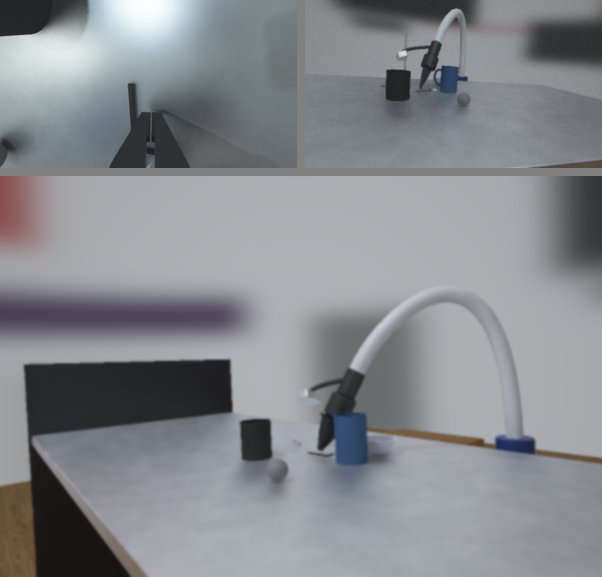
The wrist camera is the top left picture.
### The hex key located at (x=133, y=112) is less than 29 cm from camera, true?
Yes

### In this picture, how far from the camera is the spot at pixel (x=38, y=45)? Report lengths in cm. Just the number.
16.5

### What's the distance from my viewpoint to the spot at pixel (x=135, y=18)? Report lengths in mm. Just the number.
124

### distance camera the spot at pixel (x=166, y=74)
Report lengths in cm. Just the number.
13.0

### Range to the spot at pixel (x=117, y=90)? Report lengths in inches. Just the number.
5.9

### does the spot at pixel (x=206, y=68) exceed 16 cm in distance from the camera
No

